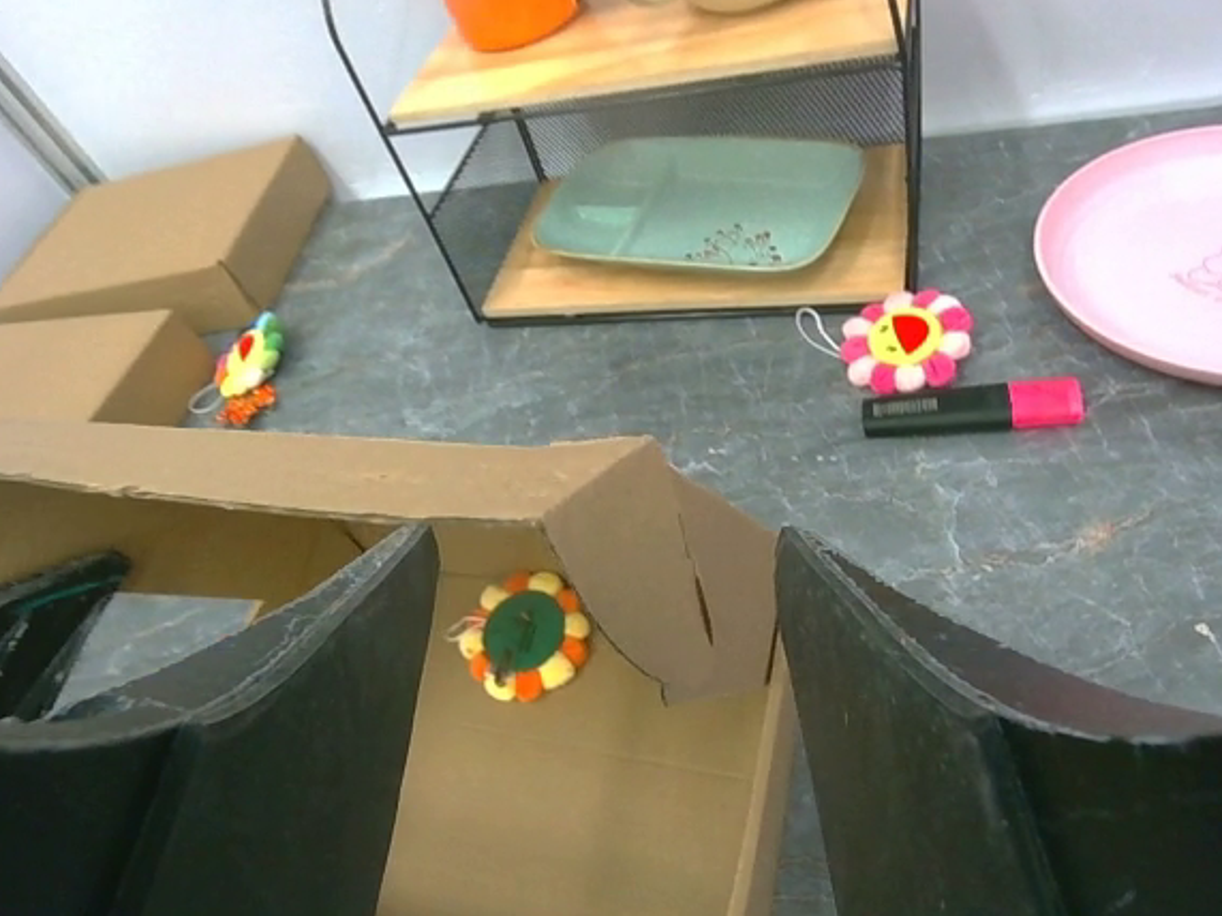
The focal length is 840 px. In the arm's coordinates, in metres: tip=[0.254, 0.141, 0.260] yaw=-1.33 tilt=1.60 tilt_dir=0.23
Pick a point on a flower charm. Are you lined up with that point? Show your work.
Flower charm: at (906, 343)
Spot straight below the gripper: (766, 845)
Error right in the picture ≈ 0.105 m
Error up in the picture ≈ 0.259 m
Picture right, in the arm's axes = (cos(yaw), sin(yaw)) = (cos(-1.33), sin(-1.33)) = (0.238, -0.971)
Picture up, in the arm's axes = (-sin(yaw), cos(yaw)) = (0.971, 0.238)
Move = error right * picture right + error up * picture up = 0.105 * (0.238, -0.971) + 0.259 * (0.971, 0.238) = (0.276, -0.040) m
New position = tip + move = (0.254, 0.141) + (0.276, -0.040) = (0.530, 0.101) m
Length of the move = sqrt(0.276^2 + (-0.040)^2) = 0.279 m
Lined up (within 0.02 m)? 0.279 >= 0.02, so no
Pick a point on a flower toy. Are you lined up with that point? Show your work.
Flower toy: at (525, 647)
Spot straight below the gripper: (766, 845)
Error right in the picture ≈ -0.112 m
Error up in the picture ≈ 0.113 m
Picture right, in the arm's axes = (cos(yaw), sin(yaw)) = (cos(-1.33), sin(-1.33)) = (0.238, -0.971)
Picture up, in the arm's axes = (-sin(yaw), cos(yaw)) = (0.971, 0.238)
Move = error right * picture right + error up * picture up = -0.112 * (0.238, -0.971) + 0.113 * (0.971, 0.238) = (0.083, 0.136) m
New position = tip + move = (0.254, 0.141) + (0.083, 0.136) = (0.337, 0.277) m
Length of the move = sqrt(0.083^2 + 0.136^2) = 0.159 m
Lined up (within 0.02 m)? 0.159 >= 0.02, so no
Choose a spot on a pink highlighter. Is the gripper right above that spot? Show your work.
Pink highlighter: at (1043, 401)
Spot straight below the gripper: (766, 845)
Error right in the picture ≈ 0.158 m
Error up in the picture ≈ 0.203 m
Picture right, in the arm's axes = (cos(yaw), sin(yaw)) = (cos(-1.33), sin(-1.33)) = (0.238, -0.971)
Picture up, in the arm's axes = (-sin(yaw), cos(yaw)) = (0.971, 0.238)
Move = error right * picture right + error up * picture up = 0.158 * (0.238, -0.971) + 0.203 * (0.971, 0.238) = (0.235, -0.105) m
New position = tip + move = (0.254, 0.141) + (0.235, -0.105) = (0.489, 0.036) m
Length of the move = sqrt(0.235^2 + (-0.105)^2) = 0.257 m
Lined up (within 0.02 m)? 0.257 >= 0.02, so no
